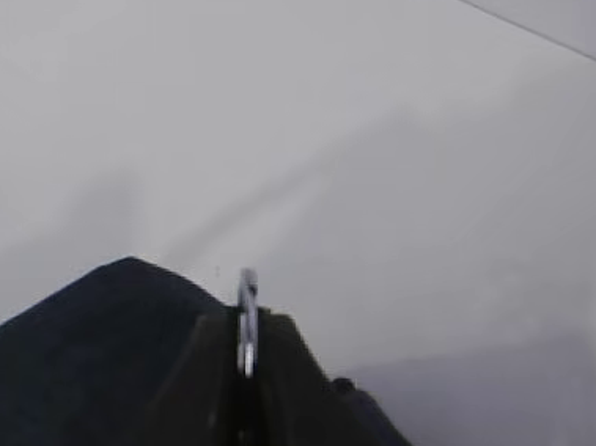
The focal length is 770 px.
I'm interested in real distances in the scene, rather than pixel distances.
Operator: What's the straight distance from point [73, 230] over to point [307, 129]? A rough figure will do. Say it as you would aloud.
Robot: thirteen centimetres
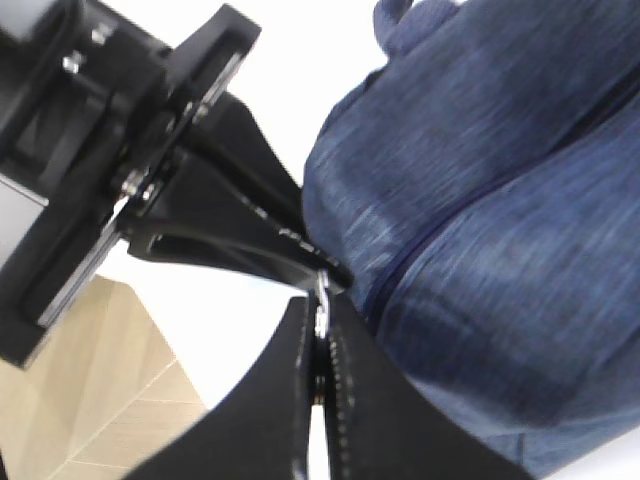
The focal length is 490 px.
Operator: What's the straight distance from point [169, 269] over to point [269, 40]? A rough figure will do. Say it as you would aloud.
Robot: twenty-two centimetres
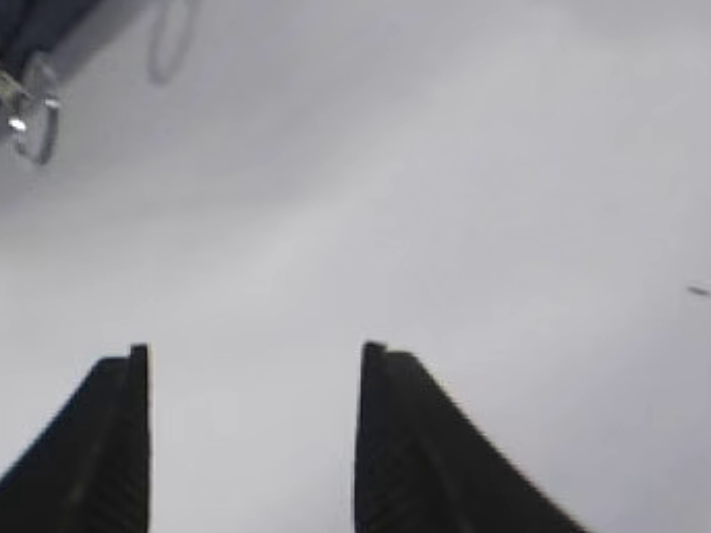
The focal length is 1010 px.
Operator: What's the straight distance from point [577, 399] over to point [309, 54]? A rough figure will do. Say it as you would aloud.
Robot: thirteen centimetres
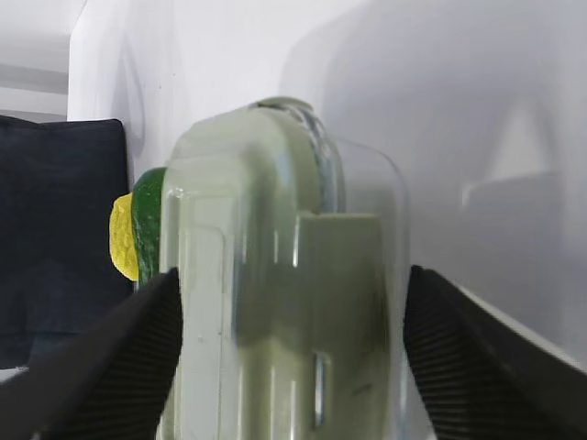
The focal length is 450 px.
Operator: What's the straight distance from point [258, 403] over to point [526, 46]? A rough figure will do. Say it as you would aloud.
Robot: twelve centimetres
